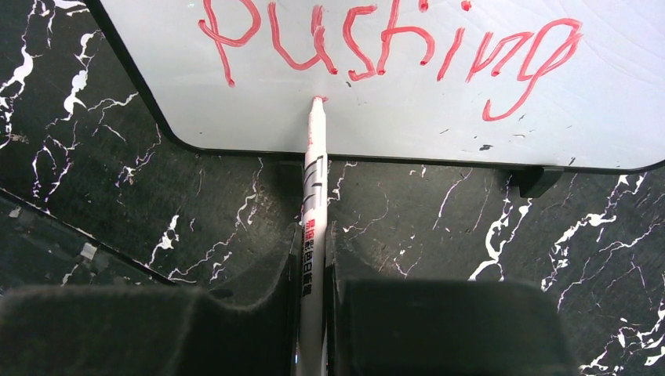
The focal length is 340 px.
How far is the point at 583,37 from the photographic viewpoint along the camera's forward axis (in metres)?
0.13

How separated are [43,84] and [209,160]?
0.11m

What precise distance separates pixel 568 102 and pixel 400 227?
0.12 metres

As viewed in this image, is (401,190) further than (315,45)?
Yes

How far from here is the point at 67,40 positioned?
0.697 ft

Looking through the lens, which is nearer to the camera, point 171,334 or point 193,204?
point 171,334

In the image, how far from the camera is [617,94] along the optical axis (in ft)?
0.51

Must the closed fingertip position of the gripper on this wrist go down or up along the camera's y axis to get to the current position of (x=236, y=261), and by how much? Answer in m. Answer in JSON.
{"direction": "down", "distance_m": 0.032}

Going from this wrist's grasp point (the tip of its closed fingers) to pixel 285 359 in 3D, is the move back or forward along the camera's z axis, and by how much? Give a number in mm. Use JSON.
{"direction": "back", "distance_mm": 65}

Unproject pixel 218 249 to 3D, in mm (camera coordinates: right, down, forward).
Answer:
(-80, 41, 238)

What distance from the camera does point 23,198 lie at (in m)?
0.23

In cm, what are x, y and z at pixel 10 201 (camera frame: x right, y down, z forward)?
(-21.9, 0.7, 22.8)

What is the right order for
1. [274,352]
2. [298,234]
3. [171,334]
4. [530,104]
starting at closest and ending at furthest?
[171,334]
[274,352]
[298,234]
[530,104]

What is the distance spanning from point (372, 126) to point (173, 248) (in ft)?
0.53

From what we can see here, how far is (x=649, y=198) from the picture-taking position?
0.810ft

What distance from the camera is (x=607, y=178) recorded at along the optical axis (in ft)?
0.80

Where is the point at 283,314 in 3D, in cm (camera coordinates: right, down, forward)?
(-1.2, 2.9, 7.9)

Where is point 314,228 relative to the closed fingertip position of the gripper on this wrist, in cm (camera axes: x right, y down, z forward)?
(0.1, -0.3, -1.5)

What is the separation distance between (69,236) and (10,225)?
0.04 meters

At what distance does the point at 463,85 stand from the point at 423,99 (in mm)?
19

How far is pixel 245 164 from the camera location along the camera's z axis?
9.05 inches

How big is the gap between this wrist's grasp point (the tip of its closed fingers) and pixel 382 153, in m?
0.08

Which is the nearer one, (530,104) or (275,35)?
(275,35)

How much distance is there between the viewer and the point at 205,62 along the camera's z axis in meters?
0.15

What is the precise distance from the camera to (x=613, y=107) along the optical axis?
0.16 meters

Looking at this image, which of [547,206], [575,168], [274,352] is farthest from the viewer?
[547,206]

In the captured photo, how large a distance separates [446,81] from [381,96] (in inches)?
1.18
